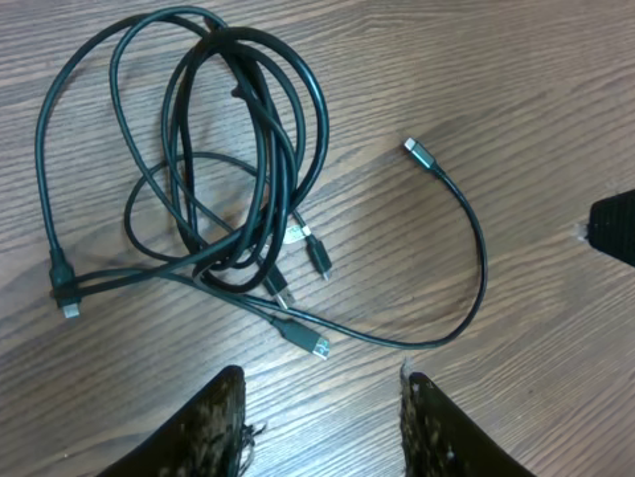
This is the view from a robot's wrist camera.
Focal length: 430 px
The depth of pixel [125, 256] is 0.27 metres.
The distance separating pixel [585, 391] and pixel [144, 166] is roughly 0.42 metres.
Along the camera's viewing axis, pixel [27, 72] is 0.25 metres out.
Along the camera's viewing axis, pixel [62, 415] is 0.26 metres out.
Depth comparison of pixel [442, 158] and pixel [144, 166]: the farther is pixel [442, 158].
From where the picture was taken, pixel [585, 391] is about 0.39 metres away.
